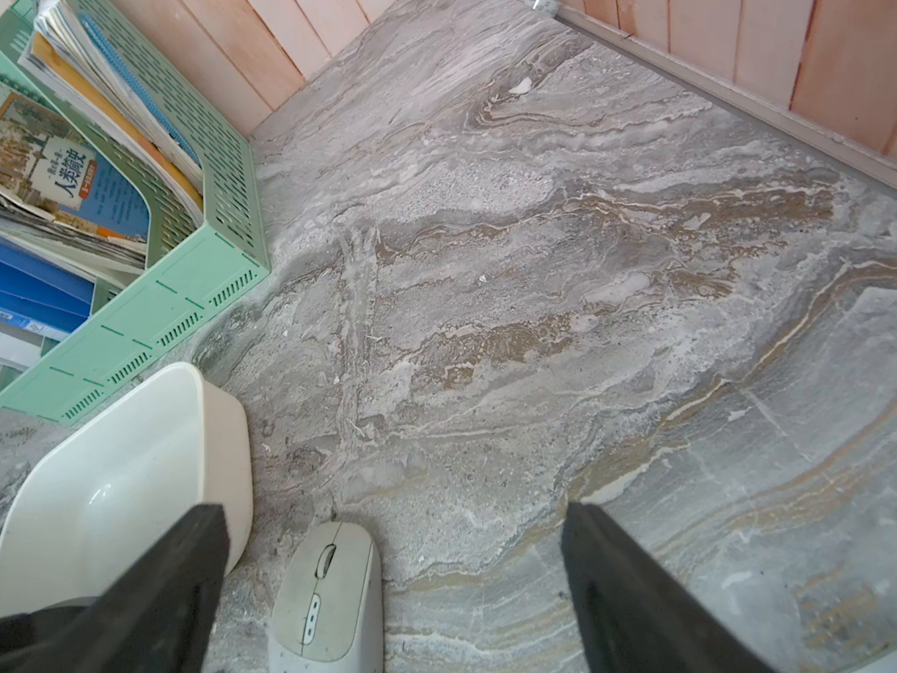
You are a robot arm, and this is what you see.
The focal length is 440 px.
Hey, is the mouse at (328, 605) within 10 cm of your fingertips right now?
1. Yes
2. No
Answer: 2
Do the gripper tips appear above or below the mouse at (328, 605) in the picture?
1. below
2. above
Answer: 2
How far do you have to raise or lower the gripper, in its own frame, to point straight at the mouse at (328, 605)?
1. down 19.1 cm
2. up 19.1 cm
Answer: 1
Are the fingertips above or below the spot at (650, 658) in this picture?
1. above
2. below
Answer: 1
